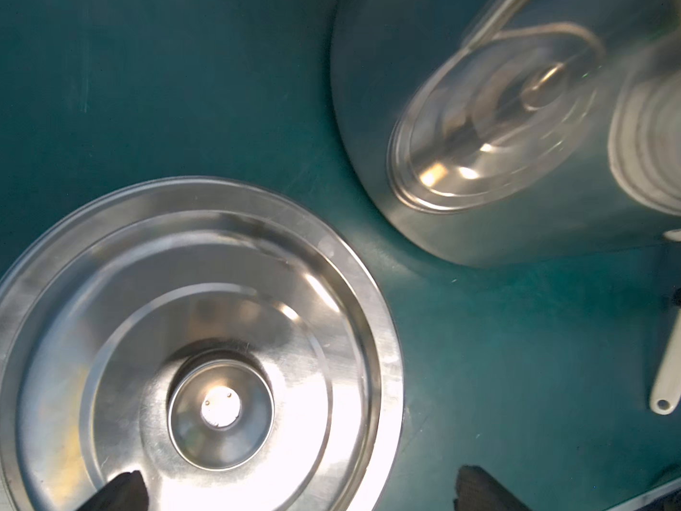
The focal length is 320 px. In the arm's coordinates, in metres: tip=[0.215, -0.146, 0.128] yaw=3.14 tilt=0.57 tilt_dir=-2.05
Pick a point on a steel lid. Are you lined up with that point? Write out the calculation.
Steel lid: pixel (184, 347)
Where the gripper would land: (254, 371)
Error right in the image: about -0.041 m
Error up in the image: about 0.015 m
Image right, in the arm's axes = (cos(yaw), sin(yaw)) = (cos(3.14), sin(3.14)) = (-1.000, 0.002)
Image up, in the arm's axes = (-sin(yaw), cos(yaw)) = (-0.002, -1.000)
Move = error right * image right + error up * image up = -0.041 * (-1.000, 0.002) + 0.015 * (-0.002, -1.000) = (0.041, -0.015) m
Target = tip + move = (0.215, -0.146) + (0.041, -0.015) = (0.256, -0.161) m
Distance to move = sqrt(0.041^2 + (-0.015)^2) = 0.044 m
Lined up (within 0.02 m)? 0.044 >= 0.02, so no
